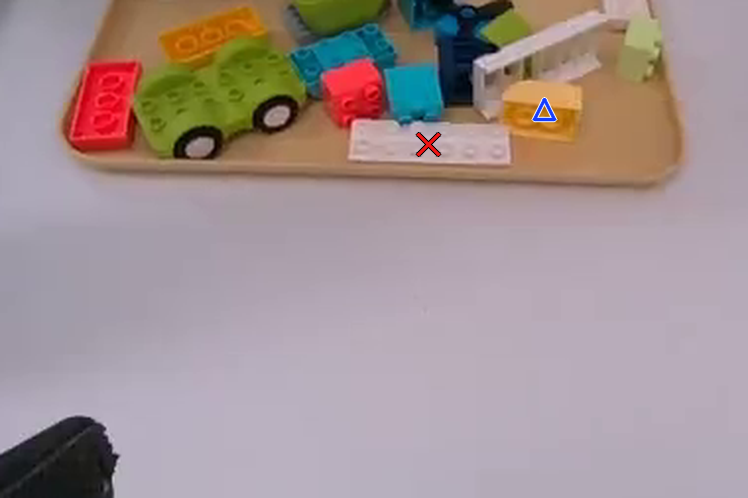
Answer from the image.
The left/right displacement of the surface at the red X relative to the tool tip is 3.3 cm to the left.
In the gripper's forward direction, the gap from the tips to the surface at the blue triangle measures 37.1 cm.
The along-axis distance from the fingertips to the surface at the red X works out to 35.4 cm.
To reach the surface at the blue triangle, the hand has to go right.
